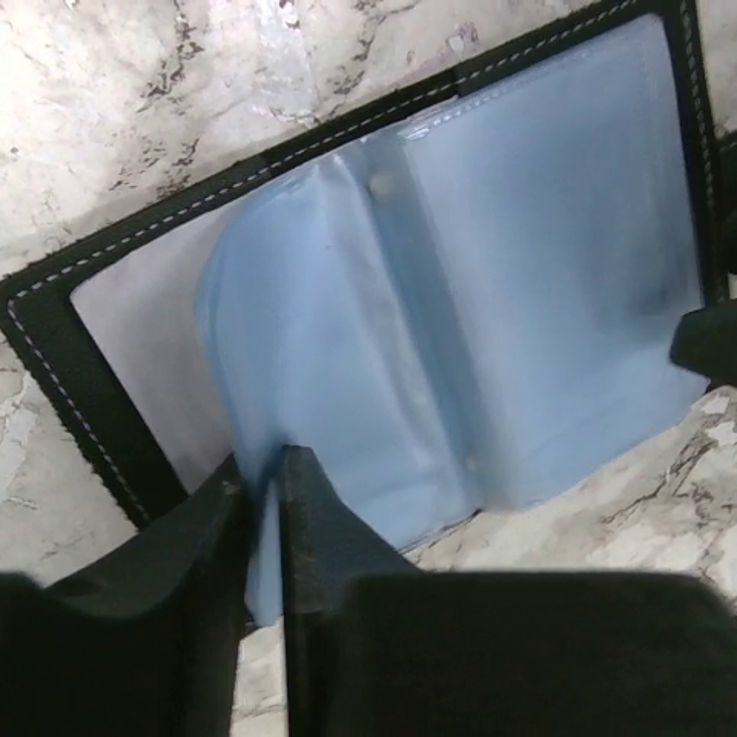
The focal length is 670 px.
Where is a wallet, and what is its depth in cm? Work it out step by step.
Pixel: (399, 300)
Opposite edges: (93, 467), (718, 182)
Apparent size = sqrt((718 - 93)**2 + (467 - 182)**2) = 687 px
Real size ~ 15.9 cm
Distance = focal length * real size / apparent size = 670 * 15.9 / 687 = 15.5 cm
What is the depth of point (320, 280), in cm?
14.0
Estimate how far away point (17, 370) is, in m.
0.136
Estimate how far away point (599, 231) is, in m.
0.150
